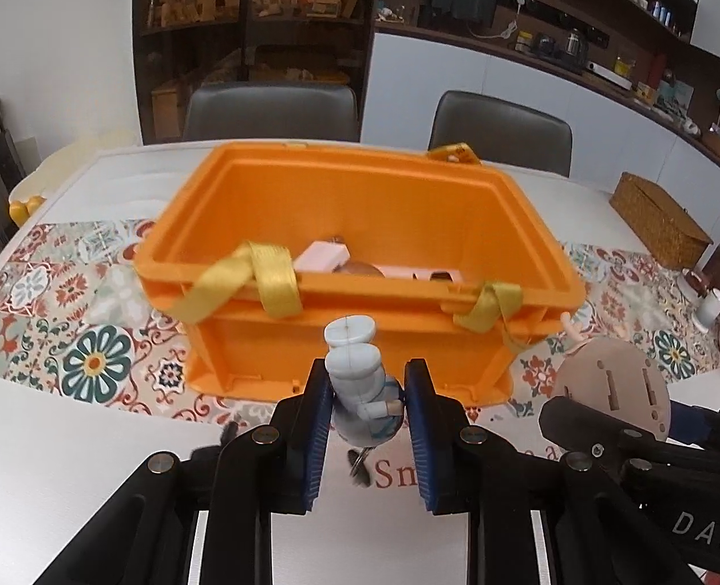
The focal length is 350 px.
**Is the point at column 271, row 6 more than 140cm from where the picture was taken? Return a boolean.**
false

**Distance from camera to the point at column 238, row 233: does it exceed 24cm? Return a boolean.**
true

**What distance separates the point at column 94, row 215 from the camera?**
44.2cm

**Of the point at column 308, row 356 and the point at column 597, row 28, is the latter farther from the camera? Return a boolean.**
true

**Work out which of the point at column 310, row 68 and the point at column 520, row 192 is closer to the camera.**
the point at column 520, row 192

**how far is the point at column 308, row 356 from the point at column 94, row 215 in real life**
47.0cm

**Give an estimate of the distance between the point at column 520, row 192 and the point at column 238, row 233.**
28.9cm

